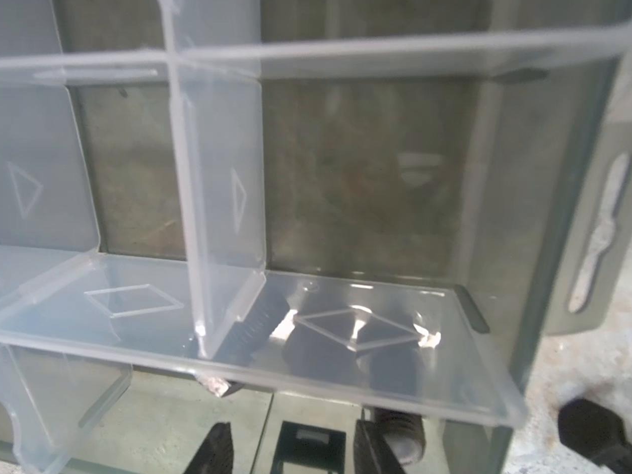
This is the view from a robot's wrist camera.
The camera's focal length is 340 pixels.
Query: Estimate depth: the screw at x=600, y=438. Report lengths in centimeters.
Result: Maybe 13.0 cm.
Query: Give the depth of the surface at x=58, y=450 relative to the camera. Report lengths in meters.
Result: 0.118 m.
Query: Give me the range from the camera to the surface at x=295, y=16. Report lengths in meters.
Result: The camera is 0.105 m from the surface at x=295, y=16.
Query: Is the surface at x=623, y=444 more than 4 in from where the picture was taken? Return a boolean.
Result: True
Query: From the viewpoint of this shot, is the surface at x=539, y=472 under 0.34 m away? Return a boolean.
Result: True
